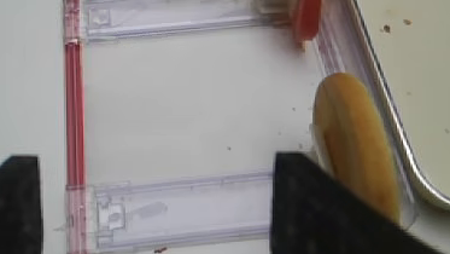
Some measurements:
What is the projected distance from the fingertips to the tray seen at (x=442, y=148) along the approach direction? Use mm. Looks like 182 mm.
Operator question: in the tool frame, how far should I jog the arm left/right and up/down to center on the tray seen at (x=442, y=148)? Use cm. Move the gripper 15.9 cm to the right and 9.4 cm down.
